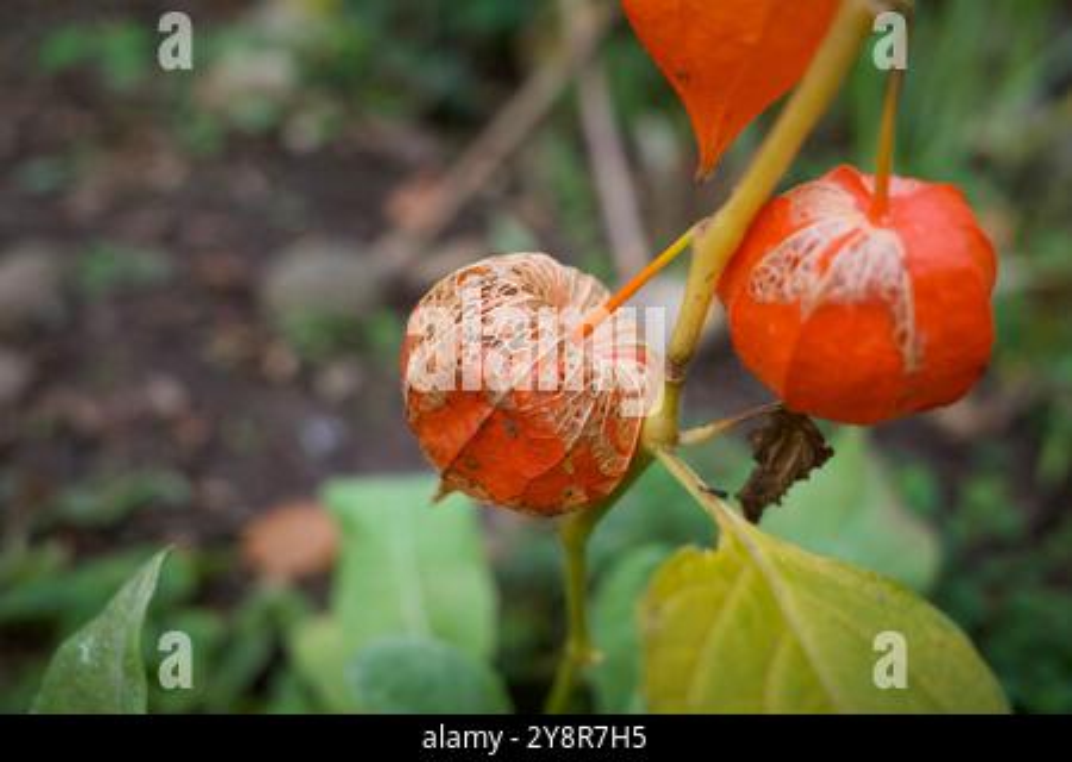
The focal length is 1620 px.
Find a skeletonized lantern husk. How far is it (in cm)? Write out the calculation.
Pixel: (525, 384)
Endpoints: (451, 275), (601, 498)
Size in the image = √((601 - 451)² + (498 - 275)²) = 269 px
True size ≈ 4.5 cm
Depth = focal length · true size / size in the image = 1620 · 4.5 / 269 = 27.1 cm
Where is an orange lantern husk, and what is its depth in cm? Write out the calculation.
Pixel: (863, 298)
Endpoints: (723, 298), (989, 296)
Size in the image = √((989 - 723)² + (298 - 296)²) = 266 px
True size ≈ 4.1 cm
Depth = focal length · true size / size in the image = 1620 · 4.1 / 266 = 25.0 cm
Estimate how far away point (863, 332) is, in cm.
24.7
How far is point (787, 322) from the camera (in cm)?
25.0
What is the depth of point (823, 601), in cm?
27.4
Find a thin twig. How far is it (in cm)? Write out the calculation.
Pixel: (723, 425)
Endpoints: (680, 444), (780, 403)
Size in the image = √((780 - 680)² + (444 - 403)²) = 108 px
True size ≈ 1.9 cm
Depth = focal length · true size / size in the image = 1620 · 1.9 / 108 = 28.5 cm
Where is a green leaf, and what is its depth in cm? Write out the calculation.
Pixel: (796, 634)
Endpoints: (649, 610), (996, 682)
Size in the image = √((996 - 649)² + (682 - 610)²) = 354 px
True size ≈ 6.0 cm
Depth = focal length · true size / size in the image = 1620 · 6.0 / 354 = 27.5 cm
